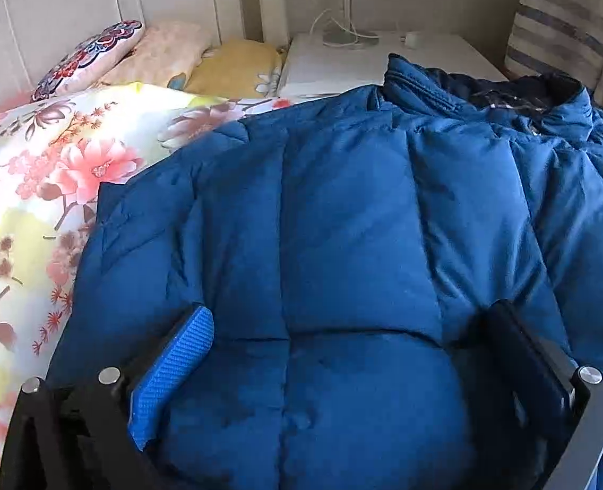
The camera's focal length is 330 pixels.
Depth-wise, the spot at pixel (319, 33) or the spot at pixel (118, 34): which comes first?
=> spot at pixel (118, 34)
Please tell me the depth of the spot at pixel (344, 402) as seen from the camera. [centimetres] Roughly is fine. Number only.
=> 9
Out of the spot at pixel (528, 362) and the spot at pixel (336, 295), which one is the farther away?
=> spot at pixel (336, 295)
What's the distance between the spot at pixel (570, 213) and the spot at pixel (336, 295)? [centimetres] Roughly is fine. Number only.
=> 11
Is the spot at pixel (453, 144) in excess of 20 cm from the lens?
=> No
Distance of the spot at pixel (570, 213) from the lens? [centimetres] Roughly is fine. Number only.
=> 11
Work out how far the spot at pixel (319, 33) is from the spot at pixel (118, 34). [centimetres] Roughly is fine. Number only.
=> 57
